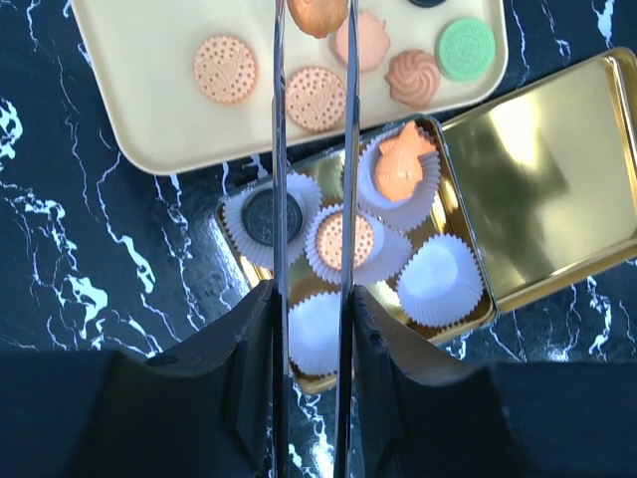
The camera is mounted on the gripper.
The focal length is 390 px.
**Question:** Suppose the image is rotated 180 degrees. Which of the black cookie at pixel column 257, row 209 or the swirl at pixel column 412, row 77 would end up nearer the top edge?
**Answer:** the black cookie

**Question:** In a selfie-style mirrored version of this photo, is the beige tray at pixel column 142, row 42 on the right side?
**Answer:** yes

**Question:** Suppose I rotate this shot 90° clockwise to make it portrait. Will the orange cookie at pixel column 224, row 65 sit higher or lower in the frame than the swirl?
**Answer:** higher

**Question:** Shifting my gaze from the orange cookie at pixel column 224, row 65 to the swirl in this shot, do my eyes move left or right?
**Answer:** right

